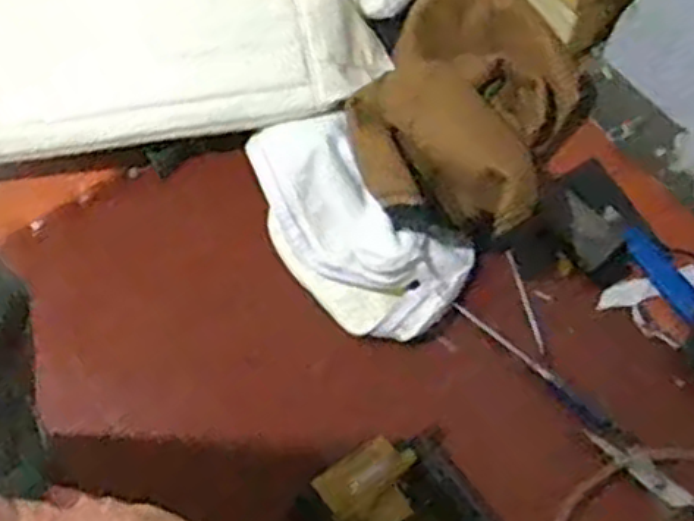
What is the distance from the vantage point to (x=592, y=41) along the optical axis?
1.038 meters

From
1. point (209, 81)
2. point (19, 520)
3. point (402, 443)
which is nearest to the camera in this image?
point (19, 520)

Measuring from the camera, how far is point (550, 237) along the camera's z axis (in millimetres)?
967

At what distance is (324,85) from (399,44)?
12.5 cm

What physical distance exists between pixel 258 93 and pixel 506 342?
1.148 ft

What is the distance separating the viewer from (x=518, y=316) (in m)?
0.937

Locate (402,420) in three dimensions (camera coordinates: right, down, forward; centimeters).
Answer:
(5.0, 14.5, 87.4)

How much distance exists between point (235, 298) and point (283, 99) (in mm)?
210

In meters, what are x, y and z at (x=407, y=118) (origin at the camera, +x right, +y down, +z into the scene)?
(0.059, -0.141, 0.904)

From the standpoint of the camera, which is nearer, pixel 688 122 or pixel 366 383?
pixel 366 383

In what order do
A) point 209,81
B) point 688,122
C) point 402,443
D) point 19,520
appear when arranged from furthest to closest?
point 688,122 > point 209,81 > point 402,443 > point 19,520

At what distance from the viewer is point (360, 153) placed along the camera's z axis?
929mm

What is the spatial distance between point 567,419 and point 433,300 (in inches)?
6.47

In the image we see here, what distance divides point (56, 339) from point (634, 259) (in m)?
0.583

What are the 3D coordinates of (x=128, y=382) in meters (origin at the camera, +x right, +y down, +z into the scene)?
(-0.202, 0.111, 0.856)

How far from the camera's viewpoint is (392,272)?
34.46 inches

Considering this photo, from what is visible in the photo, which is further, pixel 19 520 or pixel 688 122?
pixel 688 122

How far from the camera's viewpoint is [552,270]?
96.9 cm

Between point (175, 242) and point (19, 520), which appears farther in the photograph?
point (175, 242)

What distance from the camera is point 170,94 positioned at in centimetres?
91.5

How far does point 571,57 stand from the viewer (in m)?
1.028

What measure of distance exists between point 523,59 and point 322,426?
0.454 metres

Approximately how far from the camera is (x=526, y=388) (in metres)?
0.908
